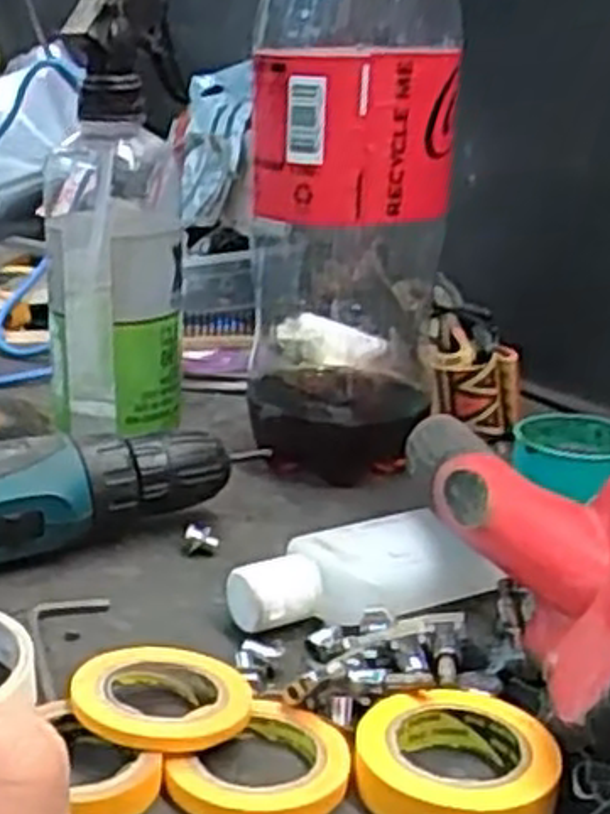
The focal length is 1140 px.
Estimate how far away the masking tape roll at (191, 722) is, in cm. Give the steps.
Opposite edges: (69, 682), (250, 717)
Real span ≈ 6.0 cm
Apparent span = sqrt((250 - 69)^2 + (717 - 682)^2) = 184 px
Distance = focal length * real span / apparent span = 1140 * 6.0 / 184 = 37.2 cm
